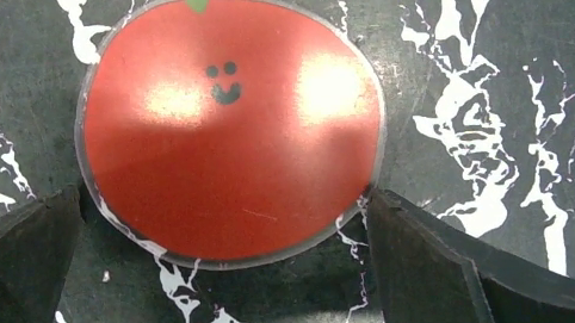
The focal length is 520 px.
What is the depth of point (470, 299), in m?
0.083
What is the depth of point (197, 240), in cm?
15.1
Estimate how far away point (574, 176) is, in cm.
15.3
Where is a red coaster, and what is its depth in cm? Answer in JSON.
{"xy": [232, 118], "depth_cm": 14.4}
